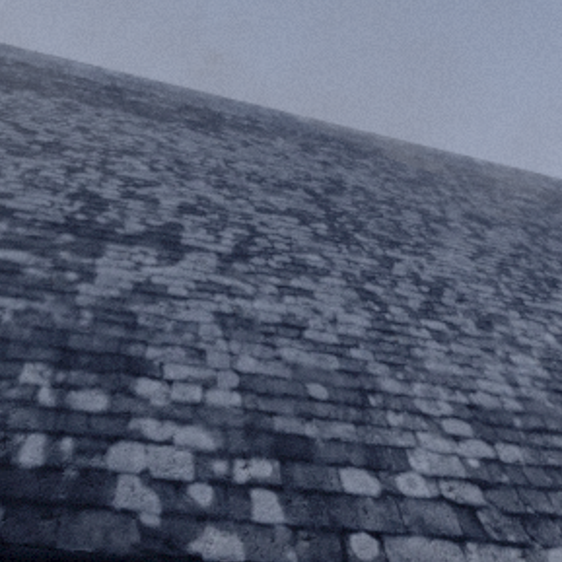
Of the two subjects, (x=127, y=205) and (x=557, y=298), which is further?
(x=557, y=298)

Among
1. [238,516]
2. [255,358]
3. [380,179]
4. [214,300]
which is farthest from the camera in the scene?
[380,179]

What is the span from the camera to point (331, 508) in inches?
202

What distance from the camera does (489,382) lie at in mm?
7143

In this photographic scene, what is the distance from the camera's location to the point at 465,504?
222 inches

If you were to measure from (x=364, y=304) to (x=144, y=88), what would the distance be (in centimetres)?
628

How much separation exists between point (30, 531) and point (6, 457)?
64 centimetres

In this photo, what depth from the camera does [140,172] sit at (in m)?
8.76

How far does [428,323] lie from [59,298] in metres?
4.32

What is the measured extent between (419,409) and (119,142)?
594cm

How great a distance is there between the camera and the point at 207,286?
6934mm

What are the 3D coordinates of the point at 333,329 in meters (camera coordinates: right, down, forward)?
(0.57, 0.53, 7.01)

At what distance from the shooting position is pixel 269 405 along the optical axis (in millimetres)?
5808

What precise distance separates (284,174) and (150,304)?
176 inches

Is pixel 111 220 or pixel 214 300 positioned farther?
pixel 111 220

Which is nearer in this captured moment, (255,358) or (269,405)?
(269,405)

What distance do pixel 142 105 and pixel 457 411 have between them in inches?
296

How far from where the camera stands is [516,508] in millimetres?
5783

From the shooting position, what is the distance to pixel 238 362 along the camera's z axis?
6.12 meters

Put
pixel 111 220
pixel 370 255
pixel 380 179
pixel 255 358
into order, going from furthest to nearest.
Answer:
1. pixel 380 179
2. pixel 370 255
3. pixel 111 220
4. pixel 255 358

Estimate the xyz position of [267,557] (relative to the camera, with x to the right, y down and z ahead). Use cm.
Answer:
(-11, 200, 459)

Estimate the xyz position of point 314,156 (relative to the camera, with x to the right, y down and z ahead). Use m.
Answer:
(0.57, -2.26, 11.17)

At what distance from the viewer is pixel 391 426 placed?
610cm
